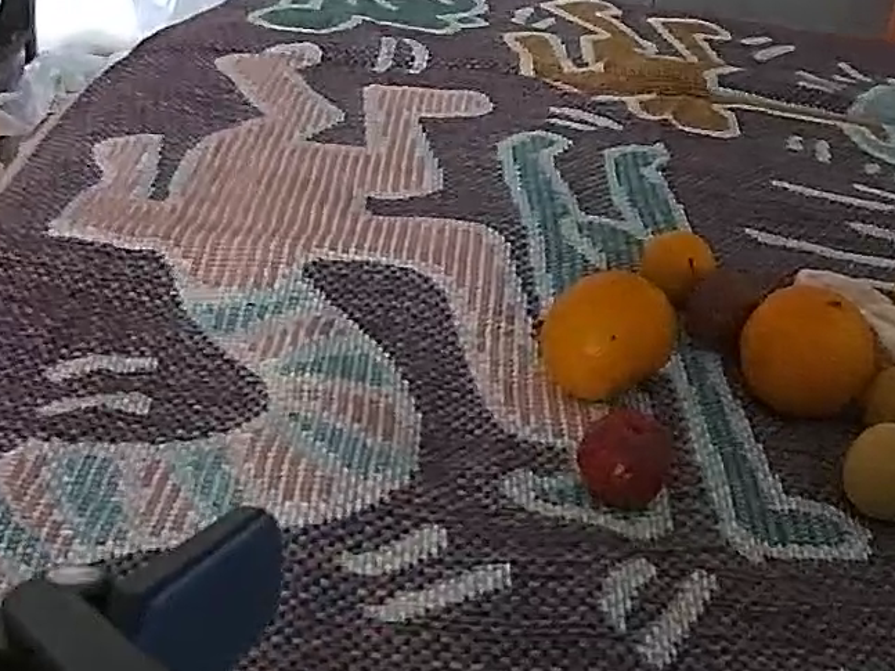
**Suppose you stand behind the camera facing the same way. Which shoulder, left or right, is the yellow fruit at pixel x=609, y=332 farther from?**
left

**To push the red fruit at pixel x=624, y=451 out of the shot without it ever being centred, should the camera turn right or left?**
left

